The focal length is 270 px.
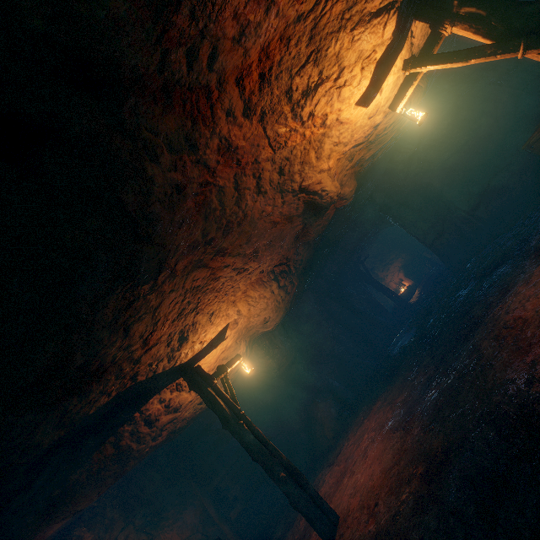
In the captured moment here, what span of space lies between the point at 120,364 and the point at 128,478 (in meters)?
9.70

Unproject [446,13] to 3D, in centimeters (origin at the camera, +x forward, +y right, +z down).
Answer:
(426, 279, -404)

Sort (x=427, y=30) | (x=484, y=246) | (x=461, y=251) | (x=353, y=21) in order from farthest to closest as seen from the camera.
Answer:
(x=461, y=251), (x=484, y=246), (x=427, y=30), (x=353, y=21)

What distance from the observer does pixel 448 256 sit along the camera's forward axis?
40.6 ft

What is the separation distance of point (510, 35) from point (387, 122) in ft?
9.41

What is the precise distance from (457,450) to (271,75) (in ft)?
20.1

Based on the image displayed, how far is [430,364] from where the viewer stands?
7.18 m

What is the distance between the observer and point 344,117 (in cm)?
547

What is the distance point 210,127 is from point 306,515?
7.49 meters

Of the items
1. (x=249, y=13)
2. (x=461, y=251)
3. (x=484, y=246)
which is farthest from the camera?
(x=461, y=251)

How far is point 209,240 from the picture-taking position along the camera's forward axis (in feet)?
18.2

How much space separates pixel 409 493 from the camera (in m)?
4.30

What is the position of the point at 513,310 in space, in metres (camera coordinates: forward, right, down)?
(5.21, 4.70, 0.79)

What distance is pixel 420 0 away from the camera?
4344 mm

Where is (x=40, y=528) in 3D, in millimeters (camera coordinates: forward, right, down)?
(6090, -5186, 5833)

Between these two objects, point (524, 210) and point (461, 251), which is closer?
point (524, 210)

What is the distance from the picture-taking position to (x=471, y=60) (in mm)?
4172

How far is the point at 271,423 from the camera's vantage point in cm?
1306

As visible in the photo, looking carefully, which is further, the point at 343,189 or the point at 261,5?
the point at 343,189

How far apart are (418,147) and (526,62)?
3588mm

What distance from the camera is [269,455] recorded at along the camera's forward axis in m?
6.15

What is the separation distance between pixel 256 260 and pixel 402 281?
18.2 meters
